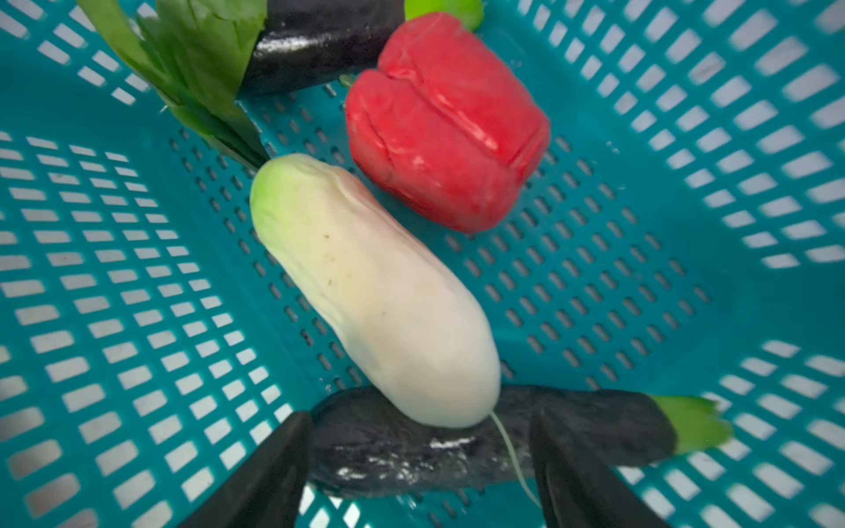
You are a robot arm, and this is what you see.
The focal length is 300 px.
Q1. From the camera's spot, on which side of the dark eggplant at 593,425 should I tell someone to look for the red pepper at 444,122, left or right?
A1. left

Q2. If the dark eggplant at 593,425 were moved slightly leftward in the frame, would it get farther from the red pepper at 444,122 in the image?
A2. no

